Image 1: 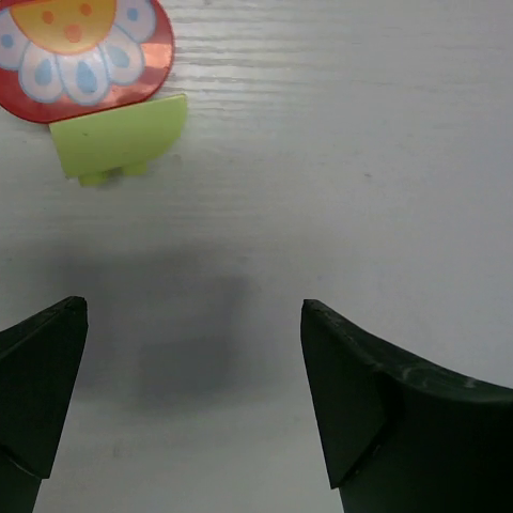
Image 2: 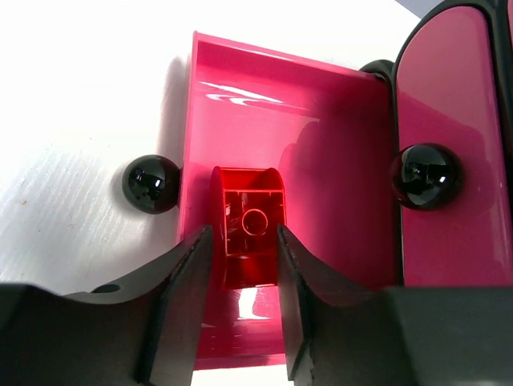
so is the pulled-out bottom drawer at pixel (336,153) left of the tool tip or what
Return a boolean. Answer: False
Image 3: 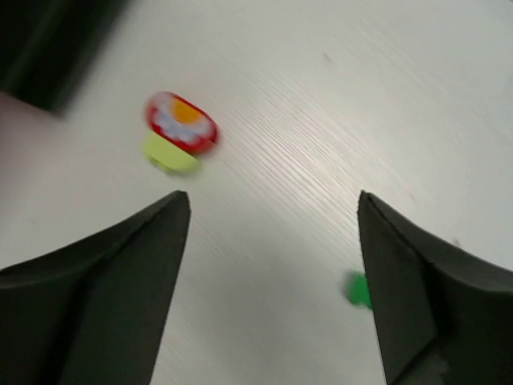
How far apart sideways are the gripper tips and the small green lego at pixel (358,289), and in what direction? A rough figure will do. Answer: Best guess: 6 centimetres to the right.
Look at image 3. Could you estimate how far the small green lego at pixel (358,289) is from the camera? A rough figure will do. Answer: Close to 33 centimetres.
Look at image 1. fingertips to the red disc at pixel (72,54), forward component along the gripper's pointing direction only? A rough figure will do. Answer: Estimated 6 centimetres.
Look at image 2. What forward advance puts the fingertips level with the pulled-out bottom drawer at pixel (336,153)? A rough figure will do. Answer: 8 centimetres ahead.
